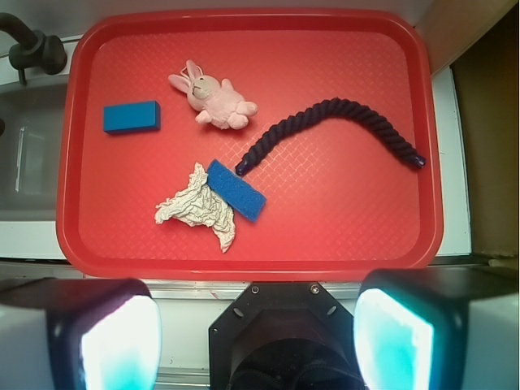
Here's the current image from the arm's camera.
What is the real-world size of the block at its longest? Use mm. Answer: 66
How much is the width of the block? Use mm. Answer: 32
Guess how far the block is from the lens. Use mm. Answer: 299
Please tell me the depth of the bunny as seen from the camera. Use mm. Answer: 277
